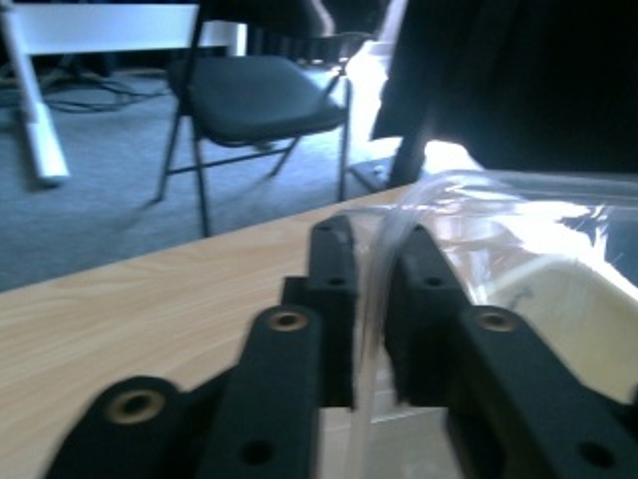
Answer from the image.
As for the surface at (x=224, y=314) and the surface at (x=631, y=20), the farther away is the surface at (x=631, y=20).
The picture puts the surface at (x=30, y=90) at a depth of 142 centimetres.
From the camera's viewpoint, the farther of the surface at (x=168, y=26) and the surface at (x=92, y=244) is the surface at (x=168, y=26).
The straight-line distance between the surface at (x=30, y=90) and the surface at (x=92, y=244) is 63 centimetres.
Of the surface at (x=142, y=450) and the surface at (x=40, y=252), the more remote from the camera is the surface at (x=40, y=252).
